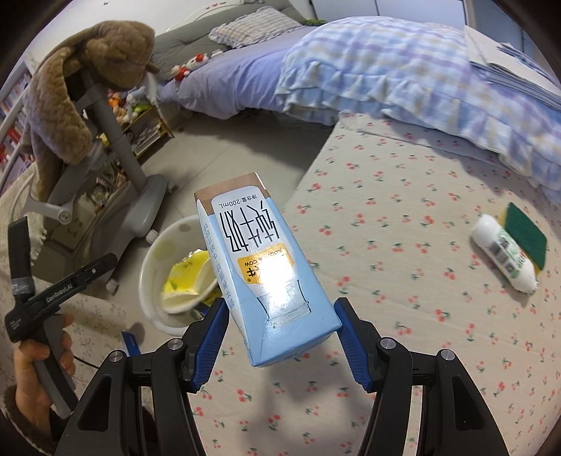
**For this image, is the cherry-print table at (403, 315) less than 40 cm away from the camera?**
Yes.

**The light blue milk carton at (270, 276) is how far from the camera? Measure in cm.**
10.5 cm.

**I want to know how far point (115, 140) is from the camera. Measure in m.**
0.604 m.

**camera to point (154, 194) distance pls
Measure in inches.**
31.8 in.

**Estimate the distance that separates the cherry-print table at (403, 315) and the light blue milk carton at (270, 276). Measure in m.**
0.151 m.

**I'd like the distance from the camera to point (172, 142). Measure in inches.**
50.7 in.

